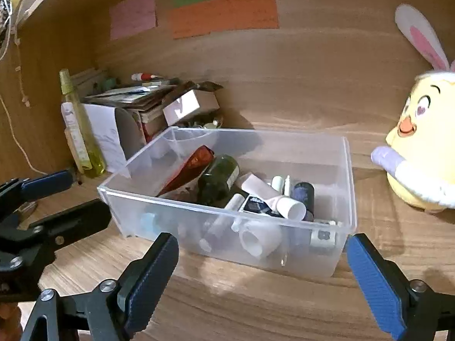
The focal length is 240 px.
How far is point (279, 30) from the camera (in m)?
0.32
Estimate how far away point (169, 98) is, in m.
0.35
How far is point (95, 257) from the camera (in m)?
0.23
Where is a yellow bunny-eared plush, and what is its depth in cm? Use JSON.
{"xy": [442, 131], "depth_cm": 19.3}
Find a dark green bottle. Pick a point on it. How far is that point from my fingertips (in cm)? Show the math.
Where the fingertips would meet: at (264, 239), depth: about 12.9 cm
Dark green bottle: at (215, 183), depth: about 28.6 cm
Ahead = object depth - fingertip depth = 28.6 - 12.9 = 15.7 cm
Right of the fingertips: about -5.8 cm
Down from the fingertips: about -2.5 cm
Total distance = sqrt(ahead^2 + right^2 + down^2) = sqrt(15.7^2 + (-5.8)^2 + (-2.5)^2) = 16.9 cm
